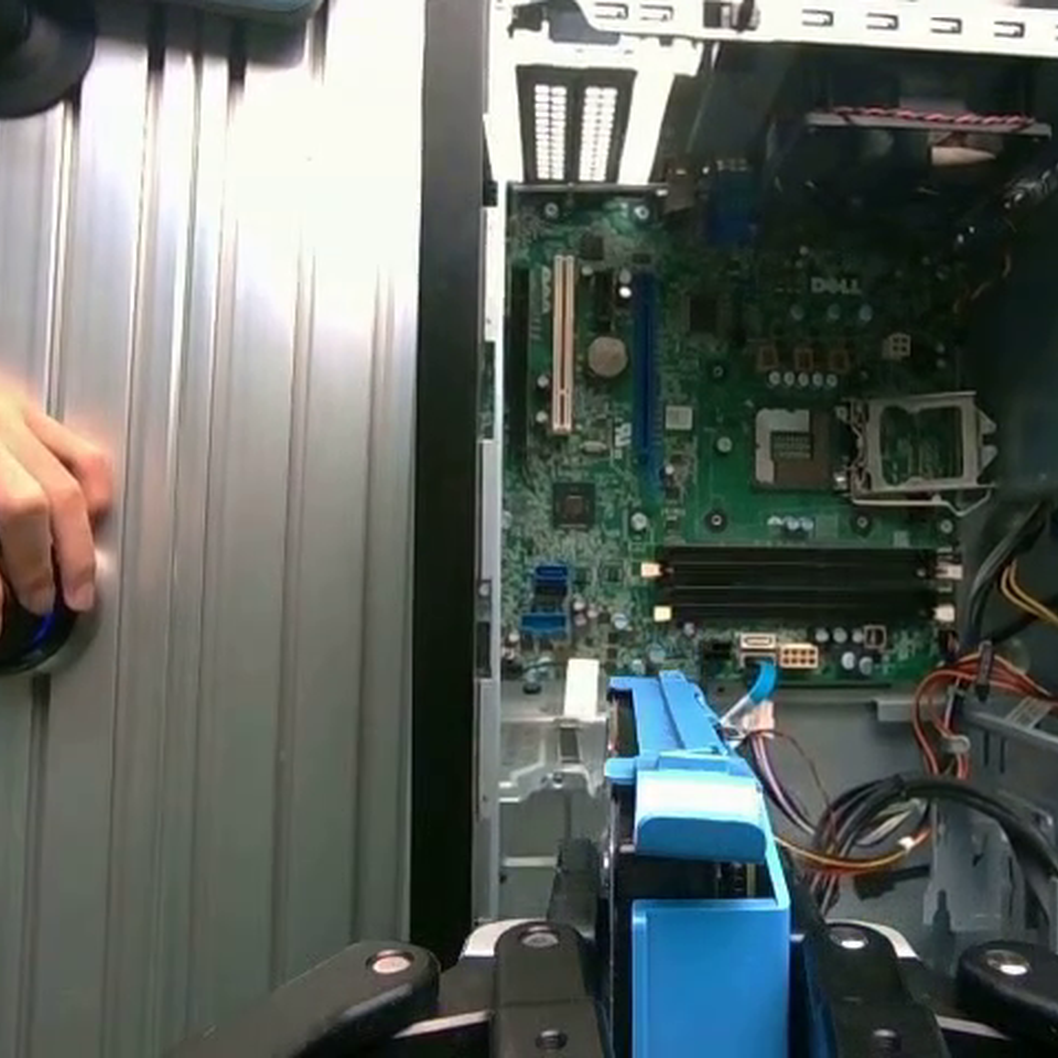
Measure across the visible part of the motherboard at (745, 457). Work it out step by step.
Physical size ≈ 21.3 cm
Opposite edges: (744, 242), (747, 665)
Apparent size = √((747 - 744)² + (665 - 242)²) = 423 px
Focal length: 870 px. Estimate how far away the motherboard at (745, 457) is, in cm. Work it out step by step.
Depth = focal length × physical size / apparent size = 870 × 21.3 / 423 = 43.8 cm
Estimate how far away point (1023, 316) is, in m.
0.399
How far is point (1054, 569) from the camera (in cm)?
45.9
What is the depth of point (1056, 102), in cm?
32.3
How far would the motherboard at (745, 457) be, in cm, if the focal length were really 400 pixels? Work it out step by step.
Depth = focal length × physical size / apparent size = 400 × 21.3 / 423 = 20.1 cm
